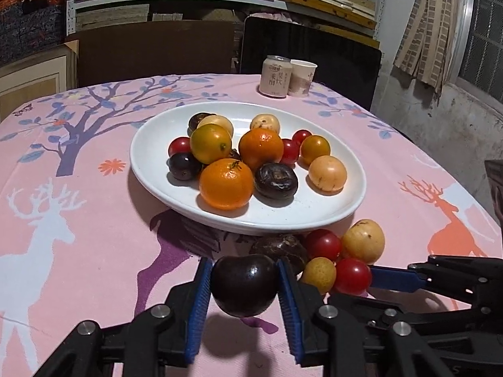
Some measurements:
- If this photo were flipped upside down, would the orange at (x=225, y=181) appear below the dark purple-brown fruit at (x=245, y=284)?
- yes
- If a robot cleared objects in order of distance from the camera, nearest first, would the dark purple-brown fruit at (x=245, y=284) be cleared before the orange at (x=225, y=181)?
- yes
